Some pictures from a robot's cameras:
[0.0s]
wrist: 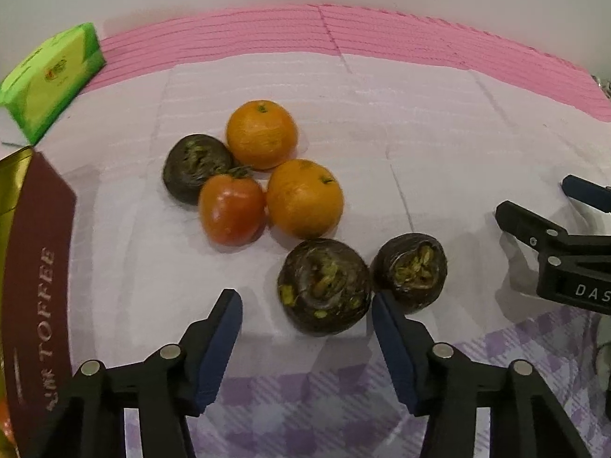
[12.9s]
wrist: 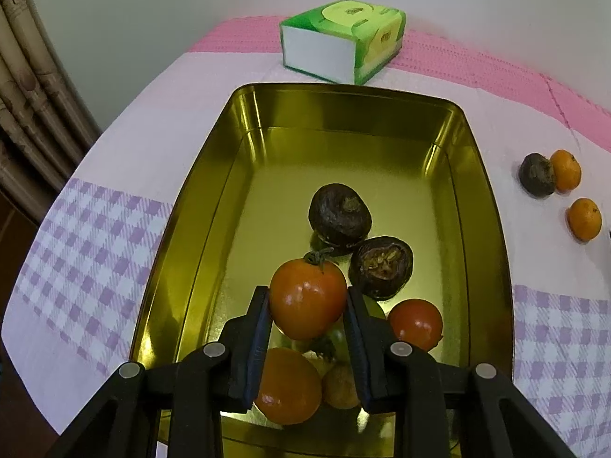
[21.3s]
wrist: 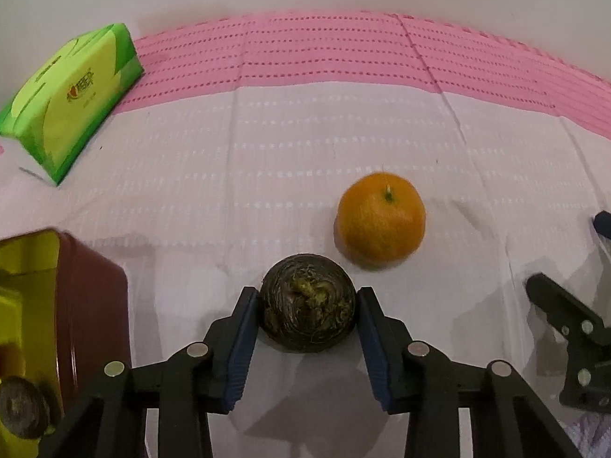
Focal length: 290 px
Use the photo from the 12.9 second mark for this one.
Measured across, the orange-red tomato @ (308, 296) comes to 3.0 cm.
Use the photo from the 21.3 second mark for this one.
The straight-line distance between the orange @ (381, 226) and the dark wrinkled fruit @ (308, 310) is 4.2 cm.
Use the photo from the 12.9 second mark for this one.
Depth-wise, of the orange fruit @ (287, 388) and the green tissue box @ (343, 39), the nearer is the orange fruit.
